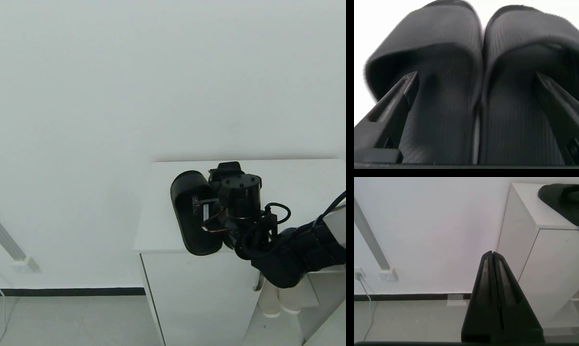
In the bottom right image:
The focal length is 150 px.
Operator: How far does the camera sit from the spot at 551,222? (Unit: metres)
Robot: 0.356
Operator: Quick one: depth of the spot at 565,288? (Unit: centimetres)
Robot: 55.3
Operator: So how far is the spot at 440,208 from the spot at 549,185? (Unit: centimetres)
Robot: 41.2
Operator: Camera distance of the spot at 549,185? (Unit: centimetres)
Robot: 45.9
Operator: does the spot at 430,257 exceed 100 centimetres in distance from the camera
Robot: No.
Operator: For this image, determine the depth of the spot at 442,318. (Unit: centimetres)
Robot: 105.7
